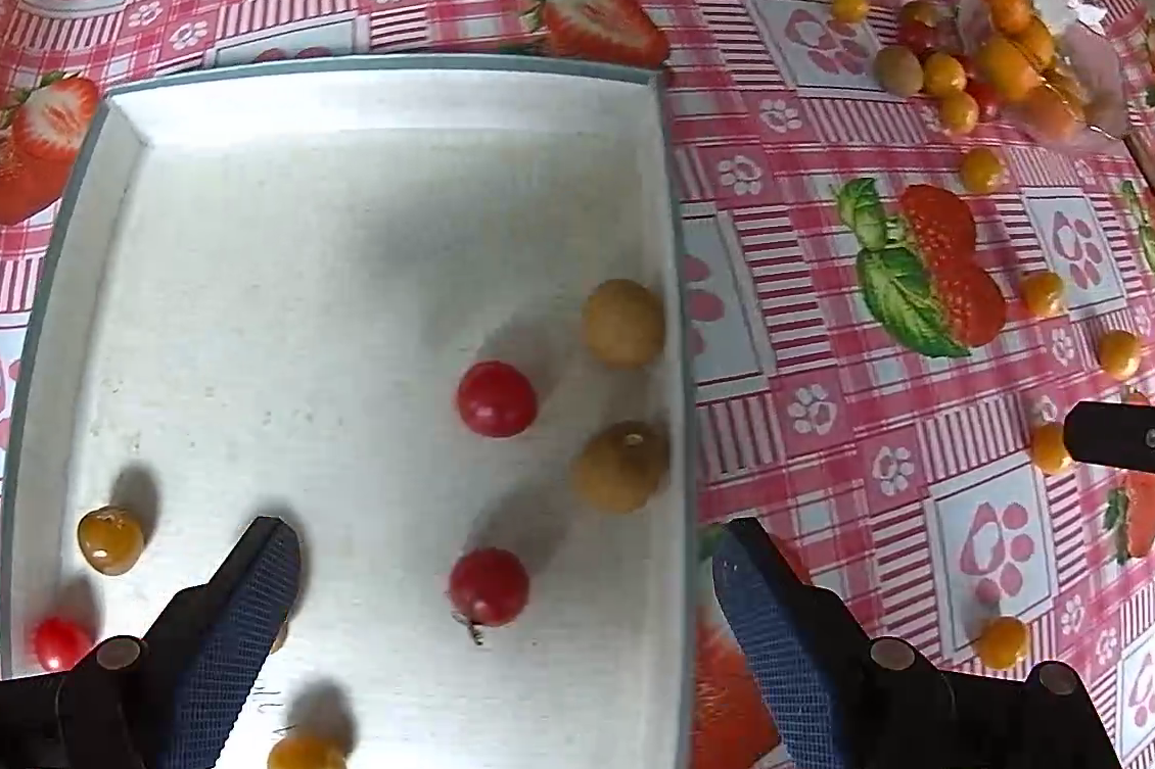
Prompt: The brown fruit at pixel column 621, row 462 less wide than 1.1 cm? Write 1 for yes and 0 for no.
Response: 0

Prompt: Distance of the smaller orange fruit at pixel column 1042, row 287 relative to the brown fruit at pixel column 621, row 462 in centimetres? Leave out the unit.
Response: 21.8

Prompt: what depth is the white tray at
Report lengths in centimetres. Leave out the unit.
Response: 21.1

